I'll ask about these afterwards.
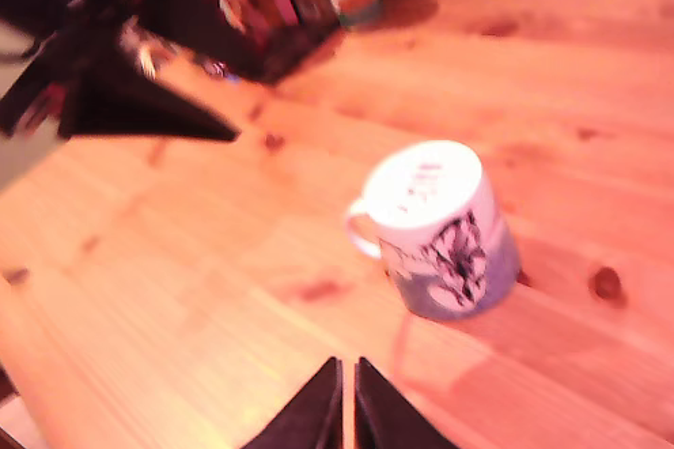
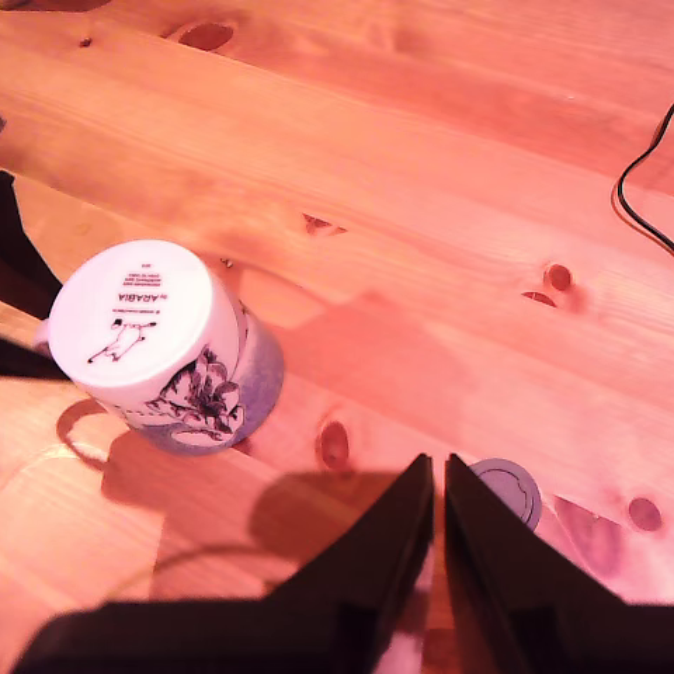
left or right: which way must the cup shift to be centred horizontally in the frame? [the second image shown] Right.
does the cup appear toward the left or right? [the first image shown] Right.
